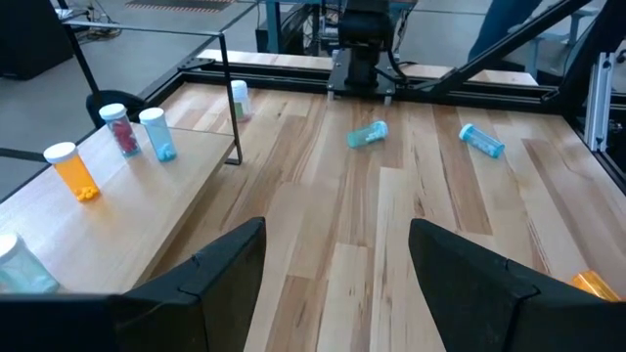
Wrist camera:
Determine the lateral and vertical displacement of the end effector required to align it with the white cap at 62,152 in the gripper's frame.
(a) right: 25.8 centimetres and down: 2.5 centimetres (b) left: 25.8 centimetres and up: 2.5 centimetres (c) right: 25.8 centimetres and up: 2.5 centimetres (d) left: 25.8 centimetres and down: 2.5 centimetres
d
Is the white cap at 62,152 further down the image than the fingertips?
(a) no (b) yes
a
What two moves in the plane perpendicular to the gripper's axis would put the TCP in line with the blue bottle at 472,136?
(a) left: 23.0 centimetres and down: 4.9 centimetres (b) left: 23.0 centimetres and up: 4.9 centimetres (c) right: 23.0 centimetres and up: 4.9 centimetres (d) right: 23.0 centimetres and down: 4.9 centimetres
d
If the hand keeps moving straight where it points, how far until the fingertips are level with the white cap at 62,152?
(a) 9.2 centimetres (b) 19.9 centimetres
b
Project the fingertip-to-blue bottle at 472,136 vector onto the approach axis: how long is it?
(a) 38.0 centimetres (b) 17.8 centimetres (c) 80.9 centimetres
a
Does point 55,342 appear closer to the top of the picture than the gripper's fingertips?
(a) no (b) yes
a
